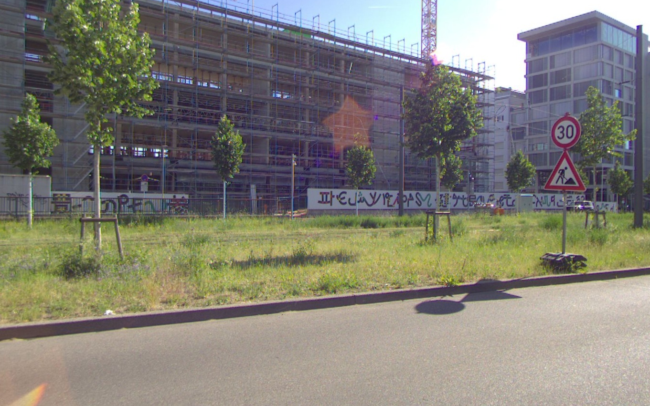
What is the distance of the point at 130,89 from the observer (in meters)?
8.47

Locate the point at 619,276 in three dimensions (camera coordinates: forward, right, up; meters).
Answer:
(9.10, 5.30, -1.27)

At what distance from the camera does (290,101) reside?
177ft

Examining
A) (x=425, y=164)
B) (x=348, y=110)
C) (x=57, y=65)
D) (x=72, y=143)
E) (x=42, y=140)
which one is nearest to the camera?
(x=57, y=65)

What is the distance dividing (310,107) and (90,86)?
161 ft

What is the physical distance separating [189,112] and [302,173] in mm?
15263

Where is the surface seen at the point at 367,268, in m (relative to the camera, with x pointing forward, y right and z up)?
(7.99, 0.69, -1.06)

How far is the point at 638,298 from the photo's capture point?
7.34m

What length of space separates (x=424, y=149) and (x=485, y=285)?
719cm

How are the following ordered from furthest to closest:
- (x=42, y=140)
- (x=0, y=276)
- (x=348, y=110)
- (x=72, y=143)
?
(x=348, y=110), (x=72, y=143), (x=42, y=140), (x=0, y=276)

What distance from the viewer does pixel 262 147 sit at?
52294mm

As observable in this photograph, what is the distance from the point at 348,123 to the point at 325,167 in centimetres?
1152

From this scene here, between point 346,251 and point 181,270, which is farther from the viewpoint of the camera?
point 346,251

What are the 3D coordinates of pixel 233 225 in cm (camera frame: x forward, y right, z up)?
(2195, -436, -103)

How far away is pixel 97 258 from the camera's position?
25.5 ft

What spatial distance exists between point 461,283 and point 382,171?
56431mm

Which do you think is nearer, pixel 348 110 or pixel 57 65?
pixel 57 65

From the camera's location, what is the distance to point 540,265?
358 inches

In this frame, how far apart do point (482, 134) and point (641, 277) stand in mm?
71110

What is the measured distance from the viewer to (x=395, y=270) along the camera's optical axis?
8042 mm

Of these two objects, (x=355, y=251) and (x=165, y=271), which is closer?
(x=165, y=271)

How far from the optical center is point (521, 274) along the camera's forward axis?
8240mm

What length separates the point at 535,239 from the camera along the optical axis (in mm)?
12902
